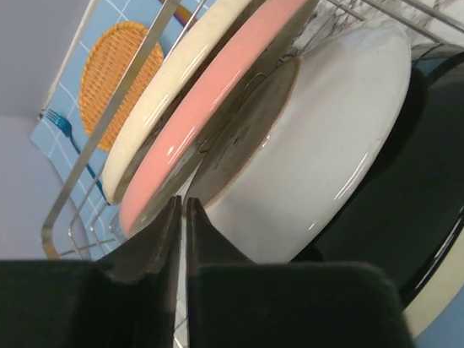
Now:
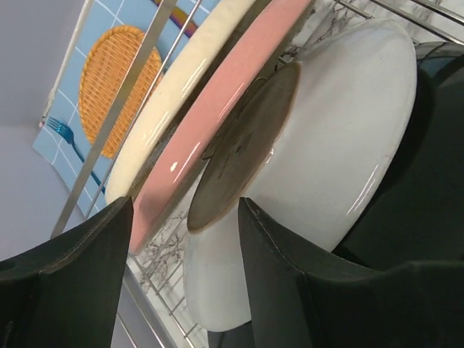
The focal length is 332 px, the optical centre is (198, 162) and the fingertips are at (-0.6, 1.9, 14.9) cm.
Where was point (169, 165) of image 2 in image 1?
[166, 150]
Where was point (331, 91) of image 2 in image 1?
[328, 81]
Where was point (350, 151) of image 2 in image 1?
[344, 137]
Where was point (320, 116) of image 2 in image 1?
[316, 104]
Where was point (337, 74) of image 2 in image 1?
[335, 66]
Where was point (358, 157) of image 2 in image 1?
[351, 142]
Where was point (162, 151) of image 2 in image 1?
[160, 130]
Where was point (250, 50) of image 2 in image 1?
[252, 35]
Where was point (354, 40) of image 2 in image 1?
[353, 37]
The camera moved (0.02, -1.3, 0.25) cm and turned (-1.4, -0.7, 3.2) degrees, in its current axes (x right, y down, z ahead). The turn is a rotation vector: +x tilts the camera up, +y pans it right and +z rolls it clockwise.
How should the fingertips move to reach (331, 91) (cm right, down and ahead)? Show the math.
Same point in image 1: (328, 81)
Lens distortion: small
Corrected for the turn = (328, 81) rotated by (1.4, 0.7, -3.2) degrees = (329, 65)
Disparity in y = 65 - 91 = -26 px
Pixels from centre = 65 - 162 = -97 px
Depth = (focal length * move down - pixels from centre * move ahead) / disparity = (332 * (-1.3) - (-97) * 0.25) / (-26) = (-431.6 - (-24.25)) / (-26) = -407.35 / (-26) = 15.7 cm
Right of the camera = (x - centre x) * depth / focal length = (331 - 198) * 15.7 / 332 = 6.3 cm
Down from the camera = (y - centre y) * depth / focal length = (91 - 162) * 15.7 / 332 = -3.4 cm
Offset = (right, down, depth) - fingertips = (6.3, -3.4, 15.7) - (-0.6, 1.9, 14.9) = (6.9, -5.3, 0.8) cm
Between the fingers? no
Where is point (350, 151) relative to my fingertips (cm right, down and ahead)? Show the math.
Same point in image 1: (344, 137)
Lens distortion: small
Corrected for the turn = (344, 137) rotated by (1.4, 0.7, -3.2) degrees = (347, 120)
Disparity in y = 120 - 151 = -31 px
Pixels from centre = 120 - 162 = -42 px
Depth = (focal length * move down - pixels from centre * move ahead) / disparity = (332 * (-1.3) - (-42) * 0.25) / (-31) = (-431.6 - (-10.5)) / (-31) = -421.1 / (-31) = 13.6 cm
Right of the camera = (x - centre x) * depth / focal length = (350 - 198) * 13.6 / 332 = 6.2 cm
Down from the camera = (y - centre y) * depth / focal length = (151 - 162) * 13.6 / 332 = -0.5 cm
Offset = (right, down, depth) - fingertips = (6.2, -0.5, 13.6) - (-0.6, 1.9, 14.9) = (6.8, -2.4, -1.3) cm
Between the fingers? no
